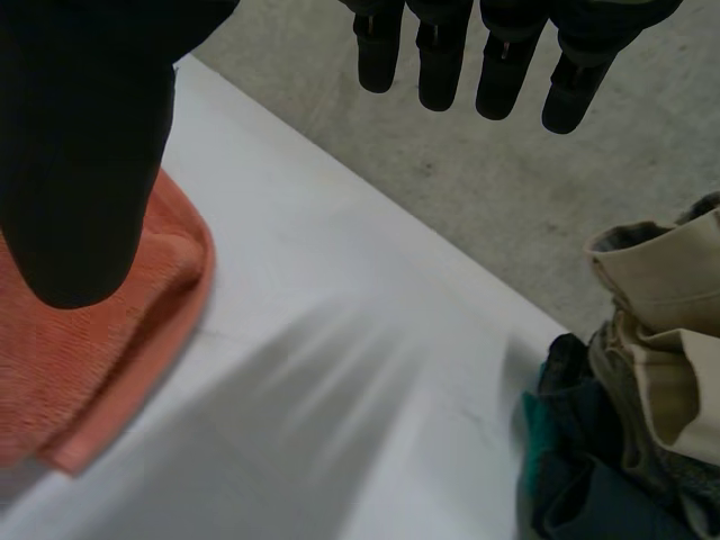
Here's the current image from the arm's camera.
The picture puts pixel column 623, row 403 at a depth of 10 in.
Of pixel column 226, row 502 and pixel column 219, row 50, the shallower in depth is pixel column 226, row 502.
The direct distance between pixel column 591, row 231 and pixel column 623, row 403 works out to 17 in.
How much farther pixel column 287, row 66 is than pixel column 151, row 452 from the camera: 21 in.
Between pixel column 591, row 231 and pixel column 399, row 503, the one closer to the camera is pixel column 399, row 503.
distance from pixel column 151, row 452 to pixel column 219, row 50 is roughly 30 in
